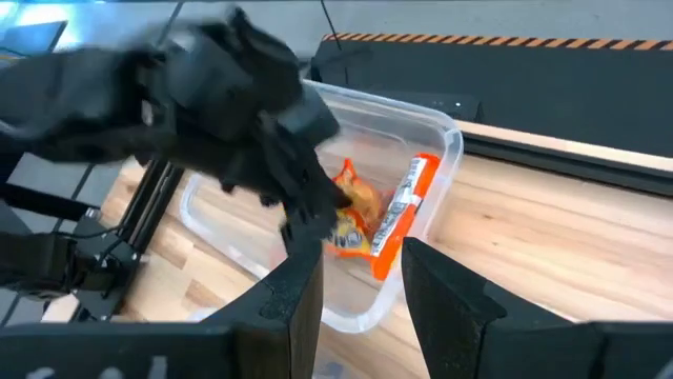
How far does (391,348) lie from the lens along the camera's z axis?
37.6cm

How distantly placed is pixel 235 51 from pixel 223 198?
14.41 inches

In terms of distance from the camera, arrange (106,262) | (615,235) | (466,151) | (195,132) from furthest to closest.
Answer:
(106,262) > (466,151) > (615,235) > (195,132)

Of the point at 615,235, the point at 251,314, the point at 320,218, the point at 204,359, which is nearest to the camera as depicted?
the point at 204,359

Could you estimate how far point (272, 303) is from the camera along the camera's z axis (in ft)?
0.212

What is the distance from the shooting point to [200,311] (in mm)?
505

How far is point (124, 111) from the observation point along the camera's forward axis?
22.4 cm

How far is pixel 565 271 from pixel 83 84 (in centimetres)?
42.9

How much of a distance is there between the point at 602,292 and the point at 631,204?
89mm

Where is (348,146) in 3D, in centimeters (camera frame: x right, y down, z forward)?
(2.1, -6.4, 48.3)

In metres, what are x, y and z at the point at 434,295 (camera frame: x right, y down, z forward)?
(0.024, 0.024, 0.080)

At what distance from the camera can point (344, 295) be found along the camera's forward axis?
1.374 ft

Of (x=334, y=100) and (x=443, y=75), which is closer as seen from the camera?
(x=334, y=100)

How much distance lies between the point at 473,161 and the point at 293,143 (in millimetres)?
222

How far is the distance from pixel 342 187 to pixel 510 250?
19.0cm

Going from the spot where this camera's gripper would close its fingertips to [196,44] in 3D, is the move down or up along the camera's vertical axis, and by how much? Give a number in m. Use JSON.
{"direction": "up", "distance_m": 0.110}

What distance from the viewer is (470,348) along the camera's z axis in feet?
0.214

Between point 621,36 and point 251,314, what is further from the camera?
point 621,36

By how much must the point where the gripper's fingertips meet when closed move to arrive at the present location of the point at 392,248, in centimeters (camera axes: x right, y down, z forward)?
(4.6, 3.6, 21.8)

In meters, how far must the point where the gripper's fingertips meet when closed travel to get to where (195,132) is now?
0.180

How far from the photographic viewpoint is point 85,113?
215 millimetres

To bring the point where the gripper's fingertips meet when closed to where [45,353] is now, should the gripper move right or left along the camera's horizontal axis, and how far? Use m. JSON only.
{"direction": "left", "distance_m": 0.041}

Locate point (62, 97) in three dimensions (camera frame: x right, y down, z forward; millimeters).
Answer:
(-176, -61, 220)

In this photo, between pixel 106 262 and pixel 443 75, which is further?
pixel 443 75

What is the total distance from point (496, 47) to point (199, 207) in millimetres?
1166

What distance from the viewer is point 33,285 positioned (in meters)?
0.460

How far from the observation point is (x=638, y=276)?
307 millimetres
